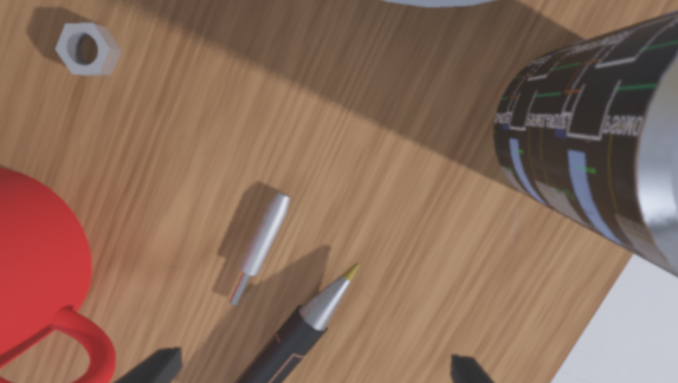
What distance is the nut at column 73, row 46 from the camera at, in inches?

about 8.3 inches

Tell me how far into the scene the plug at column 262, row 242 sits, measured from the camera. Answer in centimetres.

about 21.6 centimetres

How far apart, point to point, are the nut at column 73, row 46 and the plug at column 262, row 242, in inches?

about 4.4 inches

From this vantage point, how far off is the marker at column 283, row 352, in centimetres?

about 21.4 centimetres

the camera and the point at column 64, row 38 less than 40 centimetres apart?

yes

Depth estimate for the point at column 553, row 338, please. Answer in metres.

about 0.224 metres

